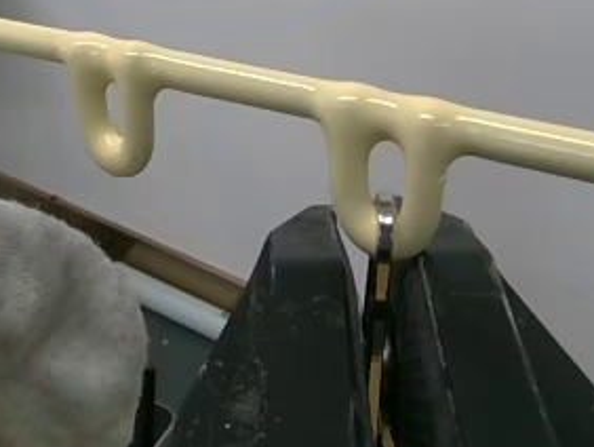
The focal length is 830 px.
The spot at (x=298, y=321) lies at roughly 7 centimetres from the camera.
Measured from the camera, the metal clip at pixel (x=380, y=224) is 8 centimetres away.
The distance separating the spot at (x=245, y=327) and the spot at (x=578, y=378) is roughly 3 centimetres.
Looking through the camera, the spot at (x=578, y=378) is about 7 centimetres away.
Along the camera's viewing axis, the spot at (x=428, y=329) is 7 centimetres out.
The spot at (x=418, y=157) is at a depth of 8 centimetres.
